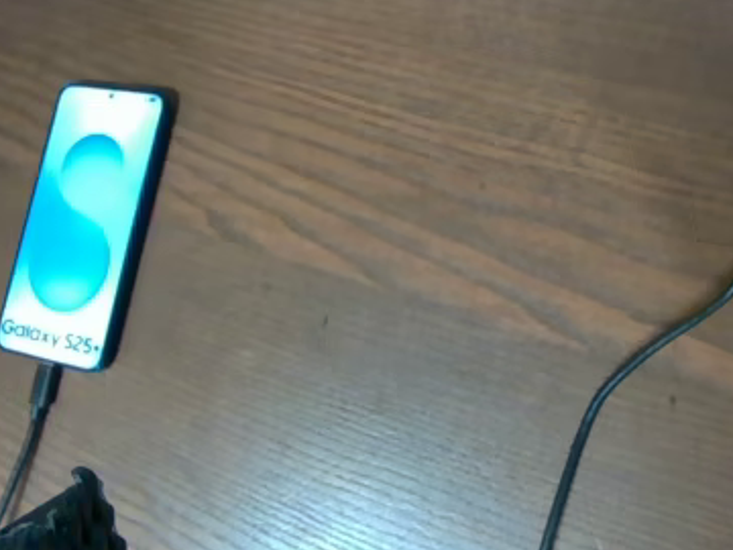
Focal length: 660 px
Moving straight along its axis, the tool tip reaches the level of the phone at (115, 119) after 29.8 cm.
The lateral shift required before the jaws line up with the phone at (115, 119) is 17.4 cm to the left.
